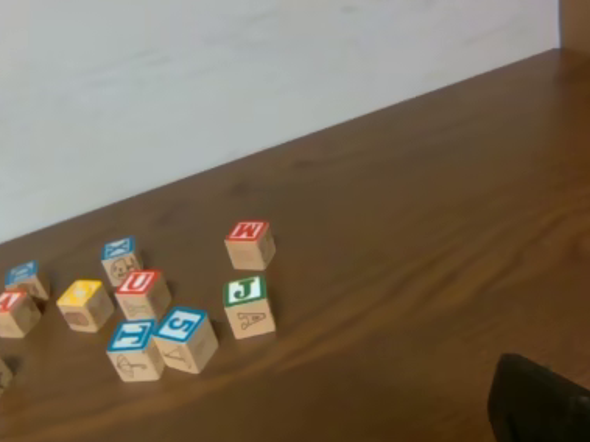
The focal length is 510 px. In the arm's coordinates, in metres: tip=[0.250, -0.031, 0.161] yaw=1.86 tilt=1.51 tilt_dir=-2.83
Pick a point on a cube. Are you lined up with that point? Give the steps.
Cube: pixel (251, 246)
Where the gripper would land, going straight down: below the picture
Error right in the picture ~ -0.019 m
Error up in the picture ~ 0.286 m
Picture right, in the arm's axes = (cos(yaw), sin(yaw)) = (cos(1.86), sin(1.86)) = (-0.285, 0.958)
Picture up, in the arm's axes = (-sin(yaw), cos(yaw)) = (-0.958, -0.285)
Move = error right * picture right + error up * picture up = -0.019 * (-0.285, 0.958) + 0.286 * (-0.958, -0.285) = (-0.269, -0.100) m
New position = tip + move = (0.250, -0.031) + (-0.269, -0.100) = (-0.019, -0.131) m
Distance to move = sqrt((-0.269)**2 + (-0.100)**2) = 0.287 m
Lined up (within 0.02 m)? 0.287 >= 0.02, so no
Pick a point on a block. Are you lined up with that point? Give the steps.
Block: pixel (248, 305)
Where the gripper would land, going straight down: below the picture
Error right in the picture ~ -0.025 m
Error up in the picture ~ 0.210 m
Picture right, in the arm's axes = (cos(yaw), sin(yaw)) = (cos(1.86), sin(1.86)) = (-0.285, 0.958)
Picture up, in the arm's axes = (-sin(yaw), cos(yaw)) = (-0.958, -0.285)
Move = error right * picture right + error up * picture up = -0.025 * (-0.285, 0.958) + 0.210 * (-0.958, -0.285) = (-0.194, -0.084) m
New position = tip + move = (0.250, -0.031) + (-0.194, -0.084) = (0.056, -0.115) m
Distance to move = sqrt((-0.194)**2 + (-0.084)**2) = 0.211 m
Lined up (within 0.02 m)? 0.211 >= 0.02, so no
